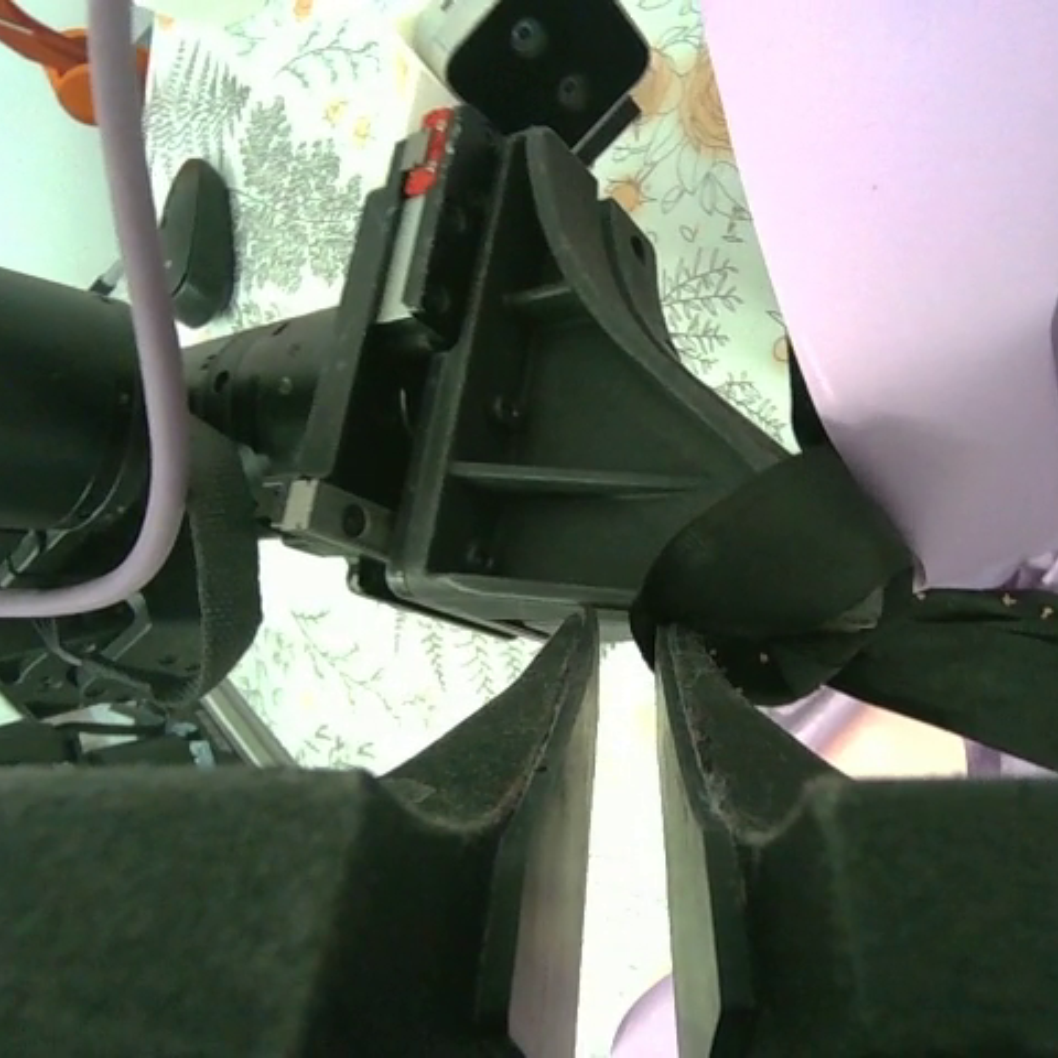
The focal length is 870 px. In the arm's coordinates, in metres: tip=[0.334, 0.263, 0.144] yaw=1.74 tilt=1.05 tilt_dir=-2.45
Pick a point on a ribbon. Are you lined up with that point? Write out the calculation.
Ribbon: at (787, 574)
Spot straight below the gripper: (927, 588)
Error right in the picture: about 0.025 m (as if seen from straight overhead; perspective puts the point's pixel left of the landing spot)
Error up in the picture: about 0.012 m
Picture right, in the arm's axes = (cos(yaw), sin(yaw)) = (cos(1.74), sin(1.74)) = (-0.168, 0.986)
Picture up, in the arm's axes = (-sin(yaw), cos(yaw)) = (-0.986, -0.168)
Move = error right * picture right + error up * picture up = 0.025 * (-0.168, 0.986) + 0.012 * (-0.986, -0.168) = (-0.016, 0.023) m
Target = tip + move = (0.334, 0.263) + (-0.016, 0.023) = (0.318, 0.286) m
Distance to move = sqrt((-0.016)^2 + 0.023^2) = 0.028 m
Lined up (within 0.02 m)? 0.028 >= 0.02, so no
